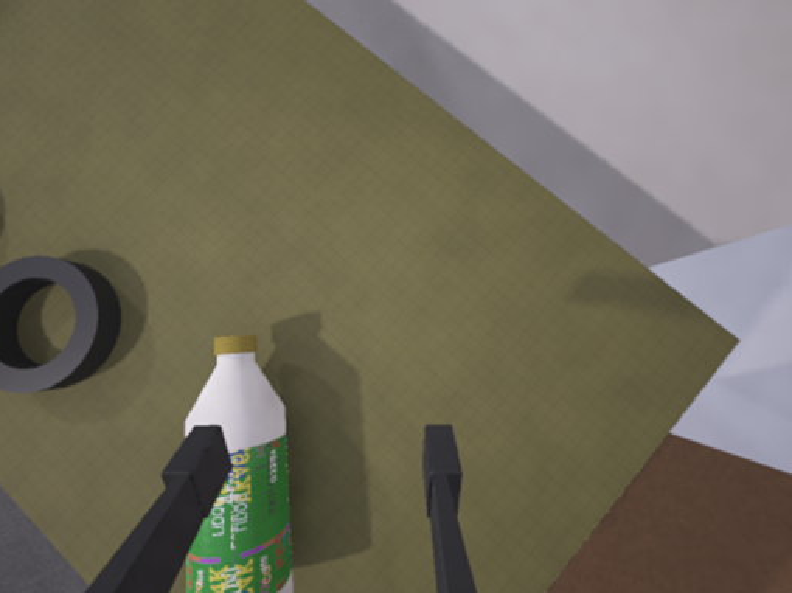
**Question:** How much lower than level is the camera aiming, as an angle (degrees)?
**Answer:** 82

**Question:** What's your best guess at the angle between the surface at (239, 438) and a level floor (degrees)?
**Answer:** 28

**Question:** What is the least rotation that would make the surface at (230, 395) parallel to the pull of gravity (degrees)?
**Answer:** 57

